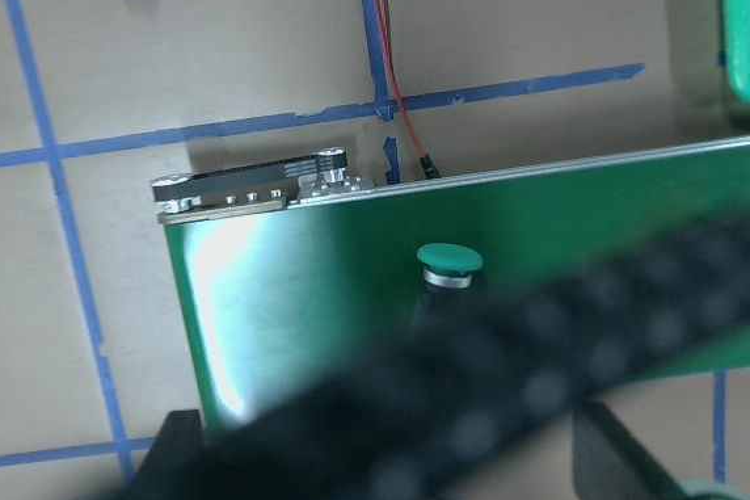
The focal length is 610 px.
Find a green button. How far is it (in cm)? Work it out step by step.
Location: (449, 259)
Edges: (418, 259), (481, 259)
Apparent size = 481 - 418 = 63 px
Physical size: about 3.9 cm
Distance = focal length * physical size / apparent size = 610 * 3.9 / 63 = 37.8 cm
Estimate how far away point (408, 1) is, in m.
0.415
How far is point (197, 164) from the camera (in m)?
0.436
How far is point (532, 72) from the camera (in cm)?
42.6
